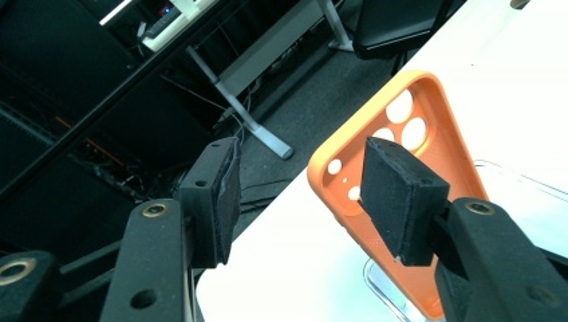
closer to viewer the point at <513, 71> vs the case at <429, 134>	the case at <429, 134>
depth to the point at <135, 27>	1.288 m
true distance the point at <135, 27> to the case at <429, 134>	1.473 m
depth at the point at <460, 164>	0.160 m
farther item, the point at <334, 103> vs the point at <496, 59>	the point at <334, 103>
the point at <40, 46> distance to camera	1.158 m
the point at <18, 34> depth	1.120 m
